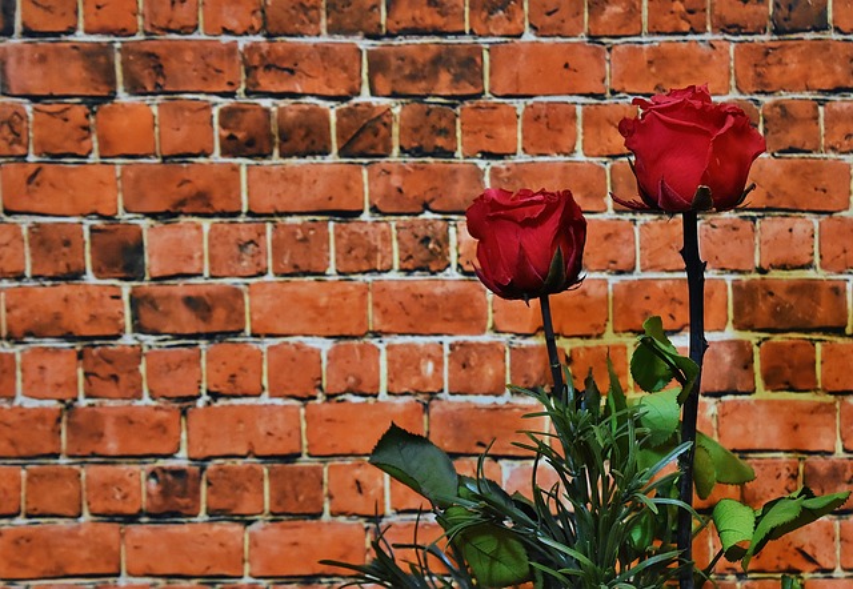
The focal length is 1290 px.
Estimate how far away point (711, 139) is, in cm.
180.5
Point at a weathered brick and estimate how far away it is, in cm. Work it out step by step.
Pixel: (180, 67)
Edge pixels: (121, 65), (239, 67)
Size in the image = sqrt((239 - 121)**2 + (67 - 65)**2) = 118 px
True size ~ 21.8 cm
Depth = focal length * true size / size in the image = 1290 * 21.8 / 118 = 238.3 cm
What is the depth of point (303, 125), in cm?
240.1
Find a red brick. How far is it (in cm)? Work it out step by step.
Pixel: (356, 424)
Edge pixels: (307, 433), (423, 413)
Size in the image = sqrt((423 - 307)**2 + (433 - 413)**2) = 118 px
True size ~ 22.0 cm
Depth = focal length * true size / size in the image = 1290 * 22.0 / 118 = 240.5 cm
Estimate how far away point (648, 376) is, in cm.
197.7
